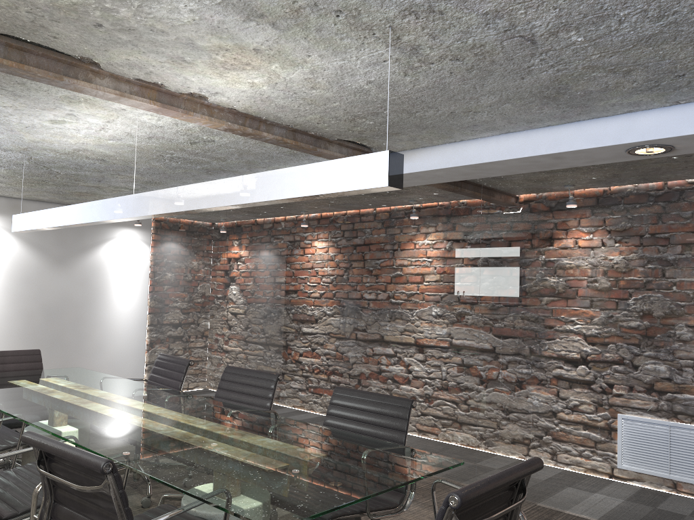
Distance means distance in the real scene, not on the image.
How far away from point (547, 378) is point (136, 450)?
8.62ft

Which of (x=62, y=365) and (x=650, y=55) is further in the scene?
(x=62, y=365)

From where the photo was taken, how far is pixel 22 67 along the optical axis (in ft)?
7.07

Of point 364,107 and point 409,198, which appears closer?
point 364,107

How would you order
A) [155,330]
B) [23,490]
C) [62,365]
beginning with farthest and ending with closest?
[155,330] → [62,365] → [23,490]

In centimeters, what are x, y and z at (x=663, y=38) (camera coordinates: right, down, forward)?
(102, -72, 194)

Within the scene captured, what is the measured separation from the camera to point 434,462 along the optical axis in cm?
213

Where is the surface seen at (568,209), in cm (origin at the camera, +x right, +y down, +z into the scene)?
(140, -32, 380)

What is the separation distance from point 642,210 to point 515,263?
846mm

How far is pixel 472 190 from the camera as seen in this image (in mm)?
4272

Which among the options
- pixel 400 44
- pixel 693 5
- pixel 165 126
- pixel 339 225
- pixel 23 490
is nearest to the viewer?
pixel 693 5

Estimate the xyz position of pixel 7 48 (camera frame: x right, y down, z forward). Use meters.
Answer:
(-1.22, -0.76, 2.15)

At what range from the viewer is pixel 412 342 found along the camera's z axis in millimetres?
4540

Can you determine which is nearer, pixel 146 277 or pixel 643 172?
pixel 643 172

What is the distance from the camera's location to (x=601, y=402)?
3588 millimetres

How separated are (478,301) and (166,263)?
13.3 feet

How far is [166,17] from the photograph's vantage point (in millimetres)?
1899

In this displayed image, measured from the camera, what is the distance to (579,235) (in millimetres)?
3735

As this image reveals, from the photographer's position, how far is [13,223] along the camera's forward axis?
3937mm

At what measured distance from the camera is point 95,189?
5.41 meters

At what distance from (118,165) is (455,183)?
2.41 m

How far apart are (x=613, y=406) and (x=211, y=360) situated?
402 cm

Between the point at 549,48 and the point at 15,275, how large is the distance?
5778 millimetres
